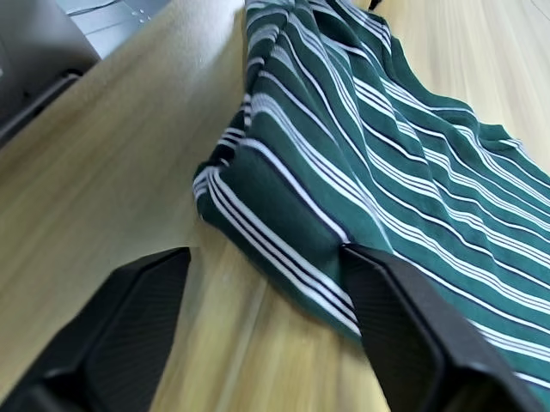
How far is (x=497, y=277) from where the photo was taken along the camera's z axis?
0.157 m

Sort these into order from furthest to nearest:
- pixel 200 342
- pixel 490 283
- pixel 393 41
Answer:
1. pixel 393 41
2. pixel 490 283
3. pixel 200 342

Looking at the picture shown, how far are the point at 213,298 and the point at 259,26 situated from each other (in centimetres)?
14.1

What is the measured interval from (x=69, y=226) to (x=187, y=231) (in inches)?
1.62

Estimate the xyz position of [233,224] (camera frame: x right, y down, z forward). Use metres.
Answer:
(-0.016, 0.001, 0.102)

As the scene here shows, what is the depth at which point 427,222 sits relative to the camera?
15.2cm

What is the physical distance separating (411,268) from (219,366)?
75mm

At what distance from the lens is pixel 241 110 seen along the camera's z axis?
0.121m

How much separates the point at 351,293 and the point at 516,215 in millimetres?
184

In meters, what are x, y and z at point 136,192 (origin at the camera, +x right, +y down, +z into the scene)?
(-0.057, -0.012, 0.108)

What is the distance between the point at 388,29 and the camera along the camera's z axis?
195 mm

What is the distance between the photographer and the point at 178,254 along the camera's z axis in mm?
87

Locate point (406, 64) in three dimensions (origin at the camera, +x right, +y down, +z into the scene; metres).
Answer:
(0.103, -0.123, 0.202)

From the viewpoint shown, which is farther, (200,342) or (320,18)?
(320,18)

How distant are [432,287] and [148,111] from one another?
0.133 meters

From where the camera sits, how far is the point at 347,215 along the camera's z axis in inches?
4.25

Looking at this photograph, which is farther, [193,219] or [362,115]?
[362,115]

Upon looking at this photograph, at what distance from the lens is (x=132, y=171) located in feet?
0.361

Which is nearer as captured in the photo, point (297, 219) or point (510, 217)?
point (297, 219)

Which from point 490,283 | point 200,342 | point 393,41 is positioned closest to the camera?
point 200,342

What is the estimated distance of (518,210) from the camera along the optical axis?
0.639 feet

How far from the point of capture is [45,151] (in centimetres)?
10.1

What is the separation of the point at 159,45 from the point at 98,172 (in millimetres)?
82
